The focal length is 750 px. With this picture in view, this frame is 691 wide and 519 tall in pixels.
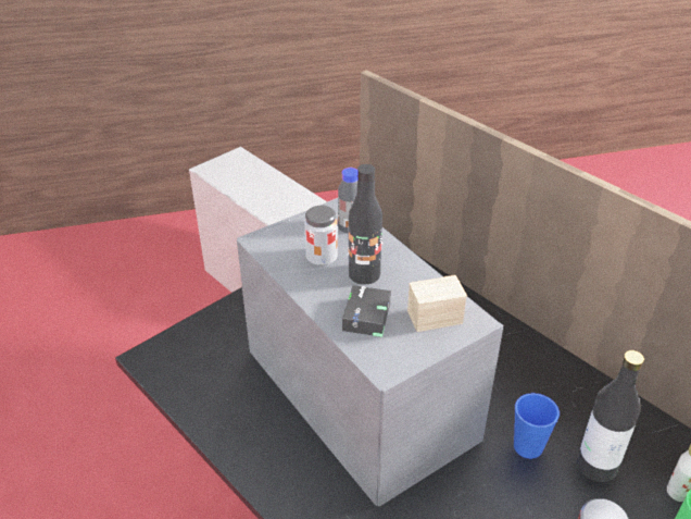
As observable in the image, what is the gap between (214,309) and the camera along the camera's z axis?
5.905 ft

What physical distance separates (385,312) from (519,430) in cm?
38.1

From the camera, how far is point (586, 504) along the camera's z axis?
135.2cm

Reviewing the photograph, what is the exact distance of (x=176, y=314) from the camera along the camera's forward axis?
274.6cm

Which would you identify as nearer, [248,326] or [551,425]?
[551,425]

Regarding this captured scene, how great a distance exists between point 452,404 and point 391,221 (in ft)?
2.401

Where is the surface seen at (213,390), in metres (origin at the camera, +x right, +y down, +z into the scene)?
(-0.281, 0.278, 1.606)

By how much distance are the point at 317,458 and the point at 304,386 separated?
0.465 ft

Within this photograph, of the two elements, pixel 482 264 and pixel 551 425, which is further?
pixel 482 264

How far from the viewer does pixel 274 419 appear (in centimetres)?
154.5

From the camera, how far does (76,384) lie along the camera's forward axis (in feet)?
8.170

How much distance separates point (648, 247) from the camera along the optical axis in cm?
141.0

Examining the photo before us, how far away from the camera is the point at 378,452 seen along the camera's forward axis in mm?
1287

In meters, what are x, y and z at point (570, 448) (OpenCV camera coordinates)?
(0.445, 0.373, 1.486)

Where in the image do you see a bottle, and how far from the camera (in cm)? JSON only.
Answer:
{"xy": [612, 423], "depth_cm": 132.3}

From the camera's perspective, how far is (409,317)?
1317 mm

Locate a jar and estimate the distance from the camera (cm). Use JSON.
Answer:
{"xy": [321, 235], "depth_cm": 137.4}

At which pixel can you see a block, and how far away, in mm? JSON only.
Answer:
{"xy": [436, 303], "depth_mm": 1255}

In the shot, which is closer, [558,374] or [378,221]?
[378,221]

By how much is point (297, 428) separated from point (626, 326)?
0.701 m
